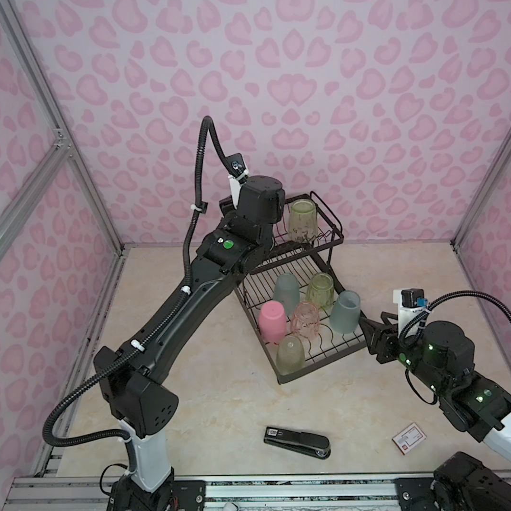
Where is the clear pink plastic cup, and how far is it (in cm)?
(304, 317), 97.0 cm
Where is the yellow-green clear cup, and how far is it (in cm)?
(319, 290), 96.8 cm
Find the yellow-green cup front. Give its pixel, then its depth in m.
(290, 350), 0.853 m
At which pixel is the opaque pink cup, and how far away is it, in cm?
(271, 315), 89.5 cm
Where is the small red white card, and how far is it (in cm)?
(411, 436), 82.2 cm
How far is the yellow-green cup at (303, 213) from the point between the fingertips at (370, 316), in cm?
32.0
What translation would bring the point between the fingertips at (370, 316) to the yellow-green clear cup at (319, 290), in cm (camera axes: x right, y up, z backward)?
-7.8, 4.6, -21.7
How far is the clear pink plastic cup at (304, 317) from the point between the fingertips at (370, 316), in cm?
25.1
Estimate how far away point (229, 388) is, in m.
0.907
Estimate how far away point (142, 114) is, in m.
0.922
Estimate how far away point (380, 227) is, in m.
1.221
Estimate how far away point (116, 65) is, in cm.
83.7
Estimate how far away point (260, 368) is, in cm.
93.8
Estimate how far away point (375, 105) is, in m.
0.918
